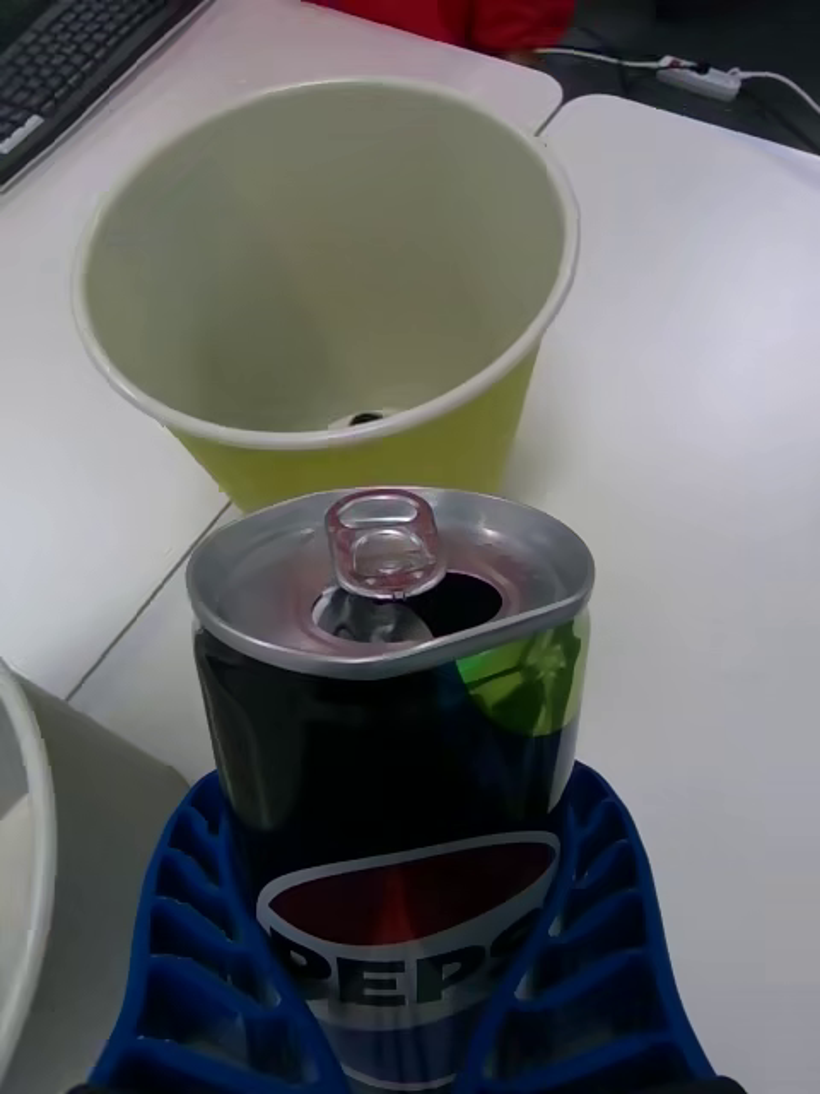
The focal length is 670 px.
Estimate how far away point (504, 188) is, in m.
0.303
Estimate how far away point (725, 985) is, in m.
0.344
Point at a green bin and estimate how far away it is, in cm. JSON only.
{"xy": [325, 281], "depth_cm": 39.1}
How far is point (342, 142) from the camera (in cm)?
32.6
